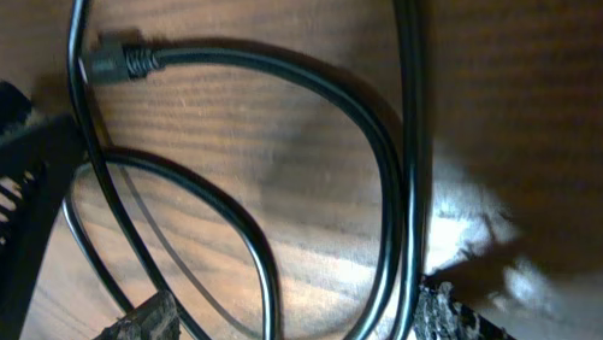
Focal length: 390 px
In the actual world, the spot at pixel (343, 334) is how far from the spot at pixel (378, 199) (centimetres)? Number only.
4.7
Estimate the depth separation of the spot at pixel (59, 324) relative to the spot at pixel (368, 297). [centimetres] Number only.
15.5
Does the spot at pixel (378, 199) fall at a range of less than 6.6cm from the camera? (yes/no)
no
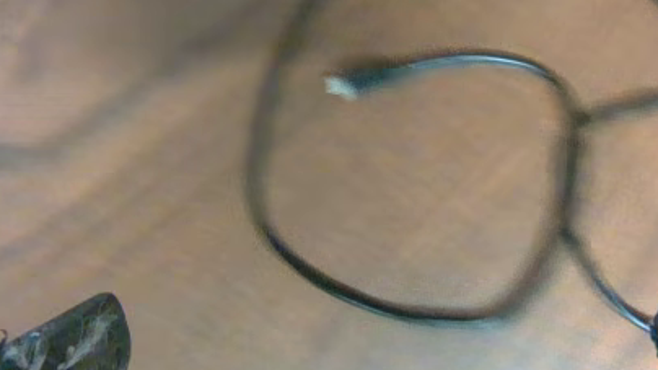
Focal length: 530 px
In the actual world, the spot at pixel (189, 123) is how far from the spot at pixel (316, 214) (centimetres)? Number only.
6.7
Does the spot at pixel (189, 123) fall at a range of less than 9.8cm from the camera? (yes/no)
no
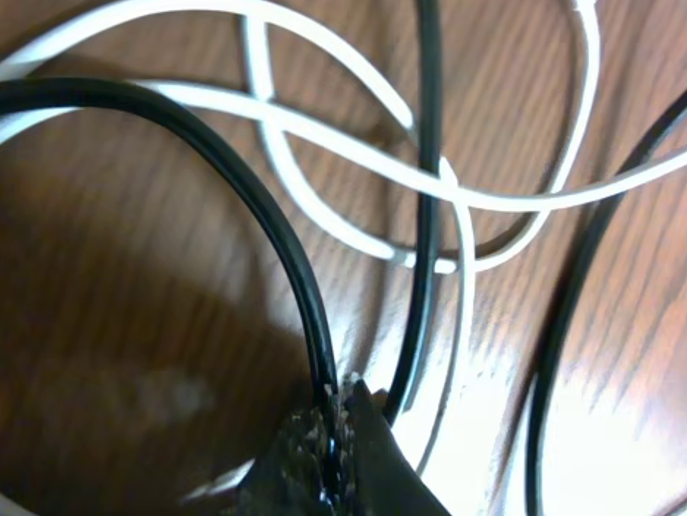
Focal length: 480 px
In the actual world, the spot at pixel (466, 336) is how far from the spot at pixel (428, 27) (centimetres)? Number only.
6.8
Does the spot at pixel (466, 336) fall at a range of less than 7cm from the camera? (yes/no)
no
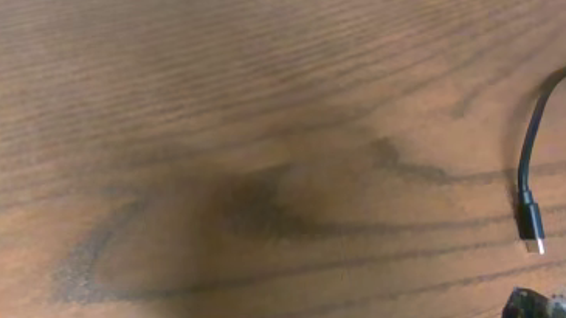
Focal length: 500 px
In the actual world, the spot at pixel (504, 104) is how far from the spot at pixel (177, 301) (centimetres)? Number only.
21.1
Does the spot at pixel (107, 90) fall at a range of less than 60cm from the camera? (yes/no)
yes
